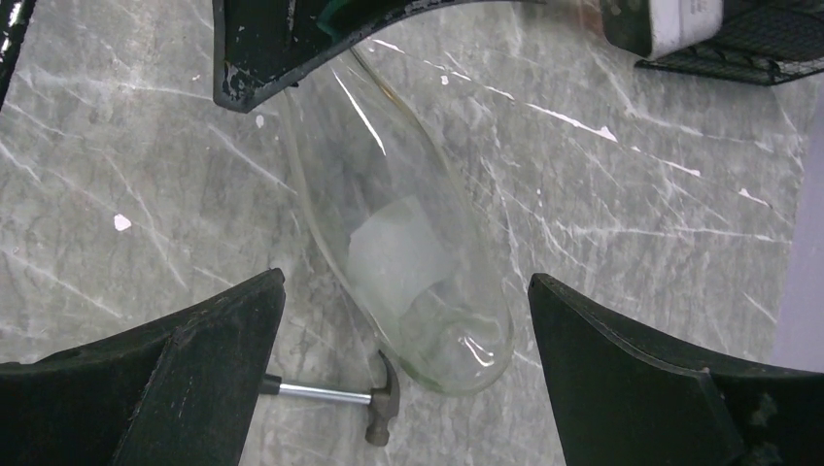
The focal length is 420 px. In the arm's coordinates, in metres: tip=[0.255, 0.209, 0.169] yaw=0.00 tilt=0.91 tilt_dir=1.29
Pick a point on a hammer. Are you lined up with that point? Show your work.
Hammer: pixel (382, 400)
Going straight down, the gripper lands at: (336, 255)
Gap right in the picture ≈ 0.032 m
Gap up in the picture ≈ -0.105 m
Picture right, in the arm's axes = (cos(yaw), sin(yaw)) = (cos(0.00), sin(0.00)) = (1.000, 0.000)
Picture up, in the arm's axes = (-sin(yaw), cos(yaw)) = (0.000, 1.000)
Move = gap right · picture right + gap up · picture up = 0.032 · (1.000, 0.000) + (-0.105) · (0.000, 1.000) = (0.032, -0.105) m
Target = tip + move = (0.255, 0.209) + (0.032, -0.105) = (0.287, 0.104) m
Distance to move = √(0.032² + (-0.105)²) = 0.110 m
Lined up (within 0.02 m)? 0.110 ≥ 0.02, so no
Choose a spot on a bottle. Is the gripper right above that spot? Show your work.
Bottle: pixel (385, 204)
Going straight down, the gripper lands at: (336, 255)
Gap right in the picture ≈ 0.036 m
Gap up in the picture ≈ 0.037 m
Picture right, in the arm's axes = (cos(yaw), sin(yaw)) = (cos(0.00), sin(0.00)) = (1.000, 0.000)
Picture up, in the arm's axes = (-sin(yaw), cos(yaw)) = (0.000, 1.000)
Move = gap right · picture right + gap up · picture up = 0.036 · (1.000, 0.000) + 0.037 · (0.000, 1.000) = (0.036, 0.037) m
Target = tip + move = (0.255, 0.209) + (0.036, 0.037) = (0.291, 0.246) m
Distance to move = √(0.036² + 0.037²) = 0.052 m
Lined up (within 0.02 m)? 0.052 ≥ 0.02, so no
